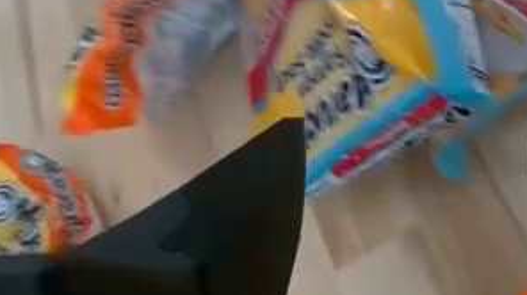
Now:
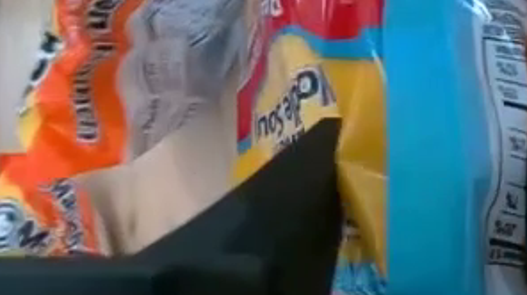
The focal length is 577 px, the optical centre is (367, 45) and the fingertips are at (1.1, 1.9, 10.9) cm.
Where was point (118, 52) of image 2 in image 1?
[138, 45]
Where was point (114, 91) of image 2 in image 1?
[133, 73]
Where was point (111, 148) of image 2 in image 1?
[129, 113]
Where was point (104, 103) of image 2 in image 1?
[127, 80]
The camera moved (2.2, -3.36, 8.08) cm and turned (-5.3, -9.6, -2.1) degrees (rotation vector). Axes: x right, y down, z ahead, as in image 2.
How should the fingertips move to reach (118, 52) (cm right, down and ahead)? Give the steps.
In image 1: (138, 45)
Lens distortion: small
Without the rotation = (138, 45) rotated by (5.3, 9.6, 2.1) degrees = (244, -14)
Shift in x = 244 - 118 = 126 px
Pixels from centre = 244 - 367 = -123 px
Depth = (focal length × move right - pixels from centre × move ahead) / shift = (577 × 2.2 - (-123) × 8.08) / 126 = (1269.4 - (-993.84)) / 126 = 2263.24 / 126 = 18.0 cm
Right of the camera = (x - centre x) × depth / focal length = (118 - 367) × 18.0 / 577 = -7.8 cm
Down from the camera = (y - centre y) × depth / focal length = (52 - 45) × 18.0 / 577 = 0.2 cm
From the fingertips = (right, down, depth) - fingertips = (-7.8, 0.2, 18.0) - (1.1, 1.9, 10.9) = (-8.9, -1.7, 7.1) cm
Between the fingers? no
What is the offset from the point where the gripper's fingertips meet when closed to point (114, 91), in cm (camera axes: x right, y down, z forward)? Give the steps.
In image 1: (133, 73)
Lens distortion: small
Without the rotation = (133, 73) rotated by (5.3, 9.6, 2.1) degrees = (239, 13)
Shift in x = 239 - 114 = 125 px
Pixels from centre = 239 - 367 = -128 px
Depth = (focal length × move right - pixels from centre × move ahead) / shift = (577 × 2.2 - (-128) × 8.08) / 125 = (1269.4 - (-1034.24)) / 125 = 2303.64 / 125 = 18.4 cm
Right of the camera = (x - centre x) × depth / focal length = (114 - 367) × 18.4 / 577 = -8.1 cm
Down from the camera = (y - centre y) × depth / focal length = (91 - 45) × 18.4 / 577 = 1.5 cm
From the fingertips = (right, down, depth) - fingertips = (-8.1, 1.5, 18.4) - (1.1, 1.9, 10.9) = (-9.2, -0.4, 7.5) cm
Between the fingers? no
